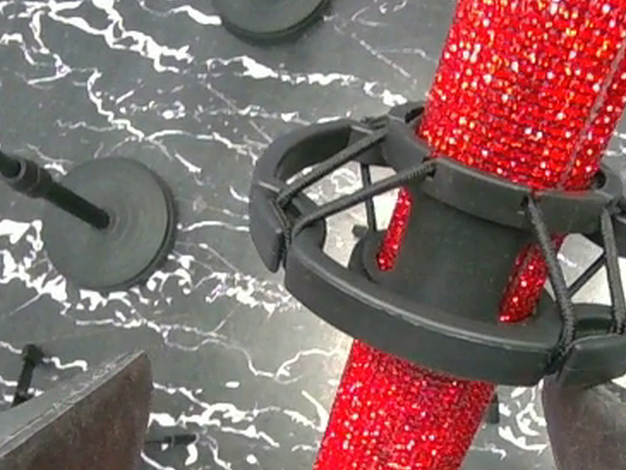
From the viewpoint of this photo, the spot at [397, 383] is 6.1 in away.
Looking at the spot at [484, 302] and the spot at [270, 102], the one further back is the spot at [270, 102].
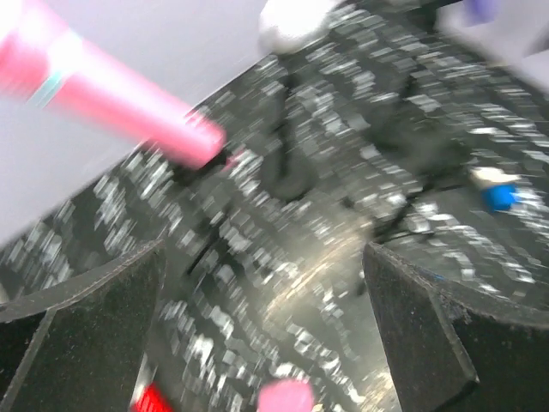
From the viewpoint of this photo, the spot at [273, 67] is 31.0 in away.
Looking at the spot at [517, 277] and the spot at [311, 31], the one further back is the spot at [517, 277].
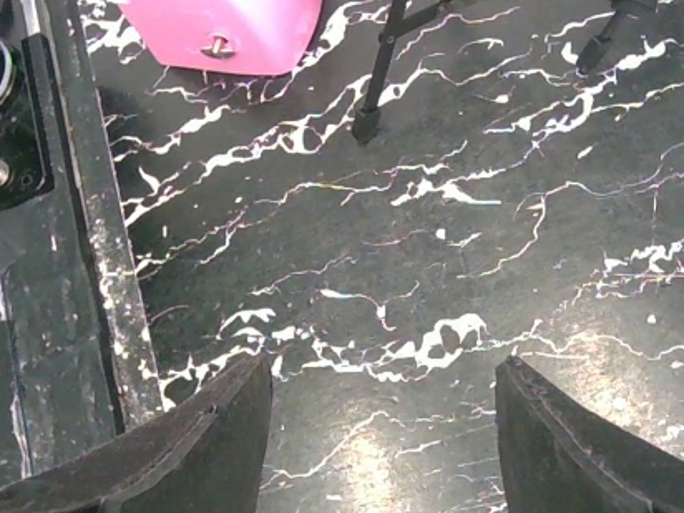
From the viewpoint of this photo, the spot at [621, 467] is 3.2 in away.
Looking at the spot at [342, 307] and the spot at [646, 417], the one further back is the spot at [342, 307].
